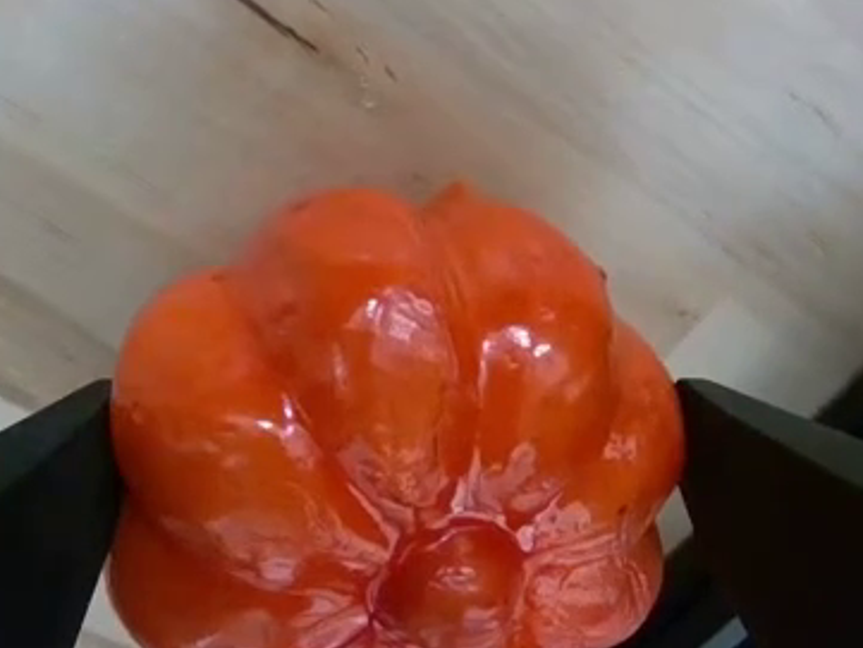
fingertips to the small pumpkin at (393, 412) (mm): 30
